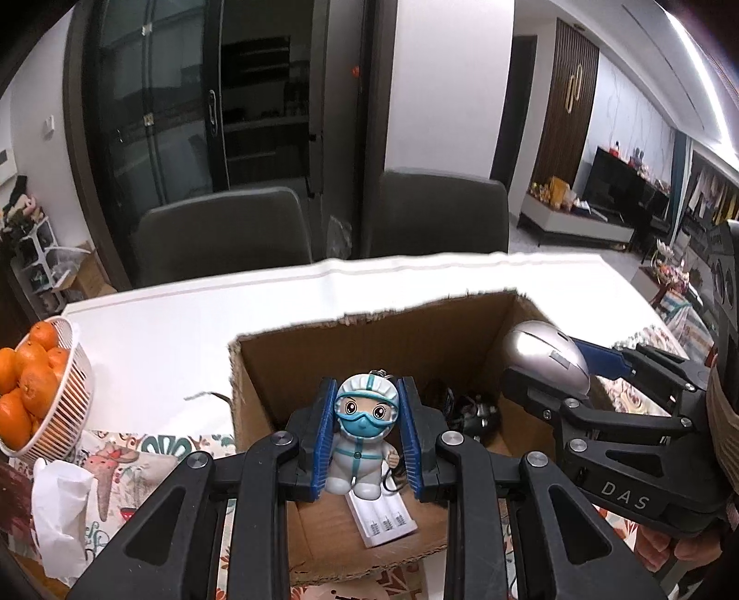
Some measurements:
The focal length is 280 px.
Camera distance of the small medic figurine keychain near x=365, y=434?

It's 3.7 in away.

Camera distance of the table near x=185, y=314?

It's 14.9 in away.

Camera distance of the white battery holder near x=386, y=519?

It's 7.6 in away.

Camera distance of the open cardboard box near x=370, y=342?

It's 7.9 in away.

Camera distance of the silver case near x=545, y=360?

It's 4.7 in away.

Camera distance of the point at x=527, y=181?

It's 85.0 in away.

